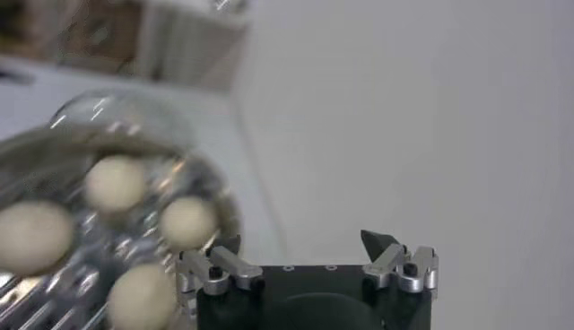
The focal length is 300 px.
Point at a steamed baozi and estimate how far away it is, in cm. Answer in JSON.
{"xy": [115, 182], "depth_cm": 38.9}
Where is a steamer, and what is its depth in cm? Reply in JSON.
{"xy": [55, 144], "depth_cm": 36.7}
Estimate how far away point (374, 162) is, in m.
0.471
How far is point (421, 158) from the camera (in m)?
0.399
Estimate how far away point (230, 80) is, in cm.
94.5
